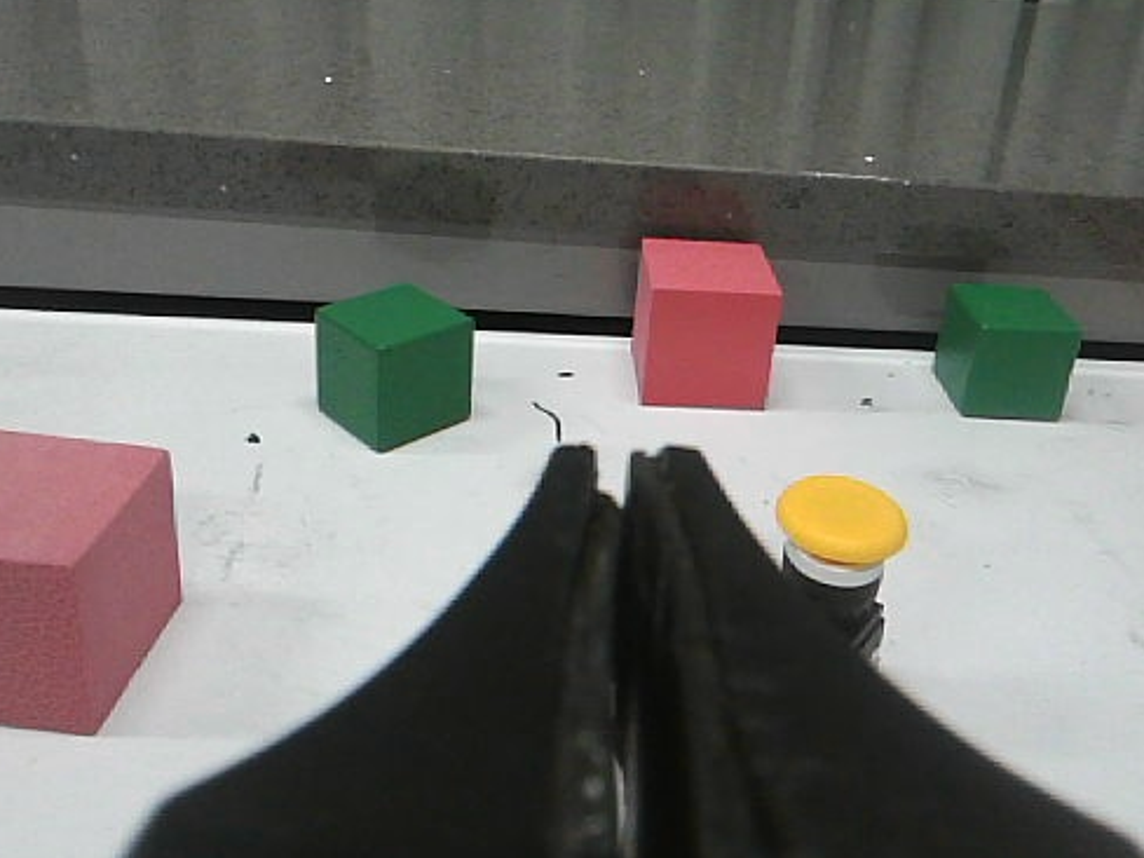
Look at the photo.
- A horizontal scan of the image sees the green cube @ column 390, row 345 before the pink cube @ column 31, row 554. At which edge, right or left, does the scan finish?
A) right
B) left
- B
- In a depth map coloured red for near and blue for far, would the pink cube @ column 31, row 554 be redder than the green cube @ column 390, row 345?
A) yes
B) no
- A
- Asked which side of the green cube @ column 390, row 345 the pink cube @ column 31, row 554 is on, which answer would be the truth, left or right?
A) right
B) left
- B
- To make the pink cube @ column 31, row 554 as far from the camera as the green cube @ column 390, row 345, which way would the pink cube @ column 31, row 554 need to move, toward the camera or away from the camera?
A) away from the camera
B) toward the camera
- A
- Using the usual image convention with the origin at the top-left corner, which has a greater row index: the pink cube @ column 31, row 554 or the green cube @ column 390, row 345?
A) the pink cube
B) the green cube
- A
